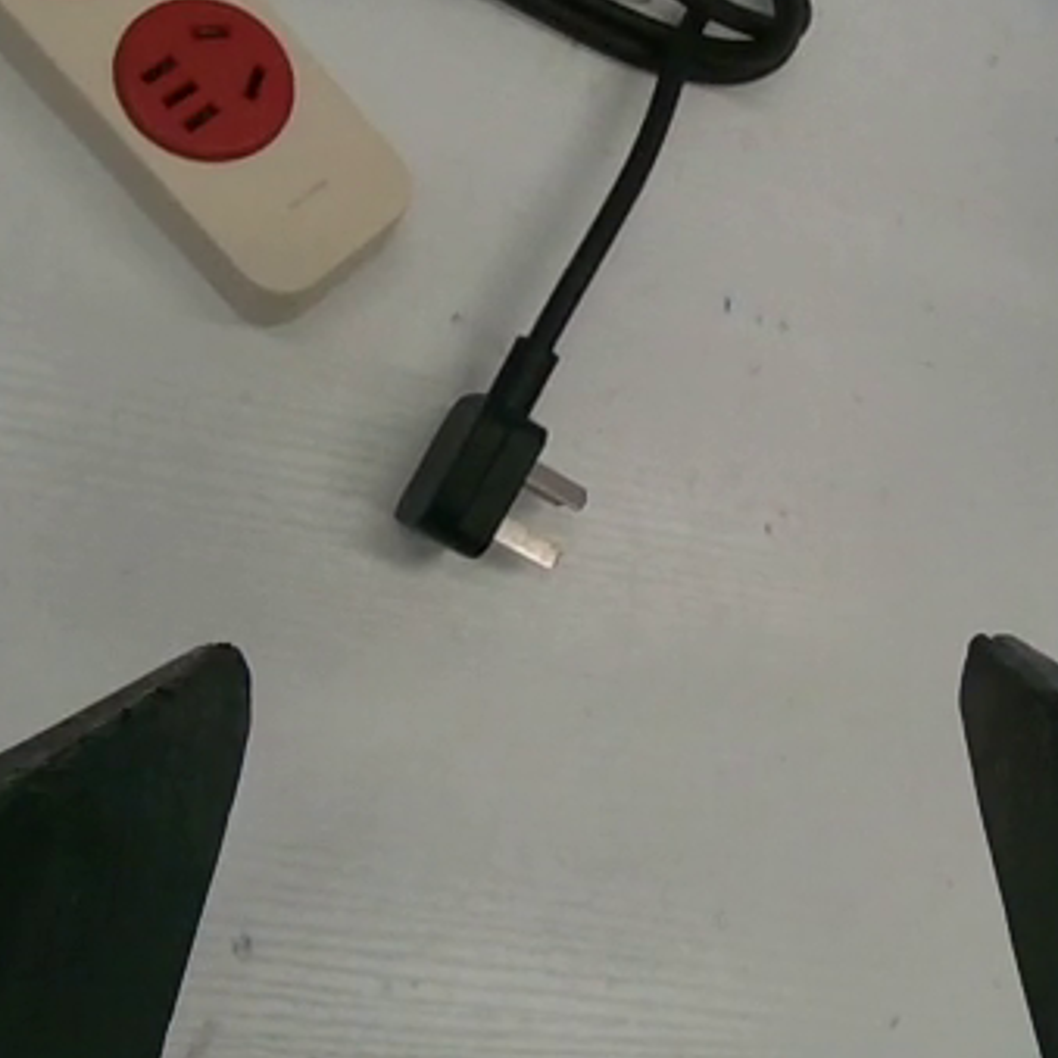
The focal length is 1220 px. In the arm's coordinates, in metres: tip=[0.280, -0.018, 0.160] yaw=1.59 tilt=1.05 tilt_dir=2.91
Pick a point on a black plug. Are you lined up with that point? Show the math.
Black plug: at (485, 457)
Where the gripper would land if it went straight down: (378, 649)
Offset right in the picture ≈ 0.017 m
Offset up in the picture ≈ 0.043 m
Picture right, in the arm's axes = (cos(yaw), sin(yaw)) = (cos(1.59), sin(1.59)) = (-0.019, 1.000)
Picture up, in the arm's axes = (-sin(yaw), cos(yaw)) = (-1.000, -0.019)
Move = offset right * picture right + offset up * picture up = 0.017 * (-0.019, 1.000) + 0.043 * (-1.000, -0.019) = (-0.043, 0.016) m
Goal = tip + move = (0.280, -0.018) + (-0.043, 0.016) = (0.237, -0.002) m
Distance to move = sqrt((-0.043)^2 + 0.016^2) = 0.046 m
Lined up (within 0.02 m)? 0.046 >= 0.02, so no
